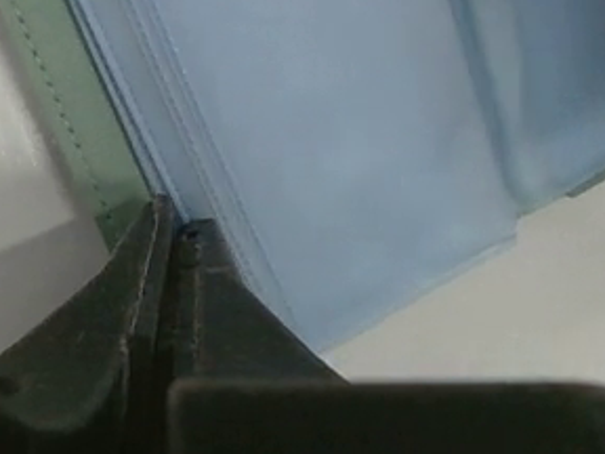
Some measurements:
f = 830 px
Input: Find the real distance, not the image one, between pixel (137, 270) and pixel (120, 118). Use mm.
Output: 39 millimetres
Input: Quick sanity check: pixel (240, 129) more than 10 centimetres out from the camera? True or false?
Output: true
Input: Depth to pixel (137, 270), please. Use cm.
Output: 11.2 centimetres
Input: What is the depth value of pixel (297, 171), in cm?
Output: 15.5 centimetres
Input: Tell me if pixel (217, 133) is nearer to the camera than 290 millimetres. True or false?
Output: true
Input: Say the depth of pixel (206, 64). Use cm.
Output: 14.2 centimetres
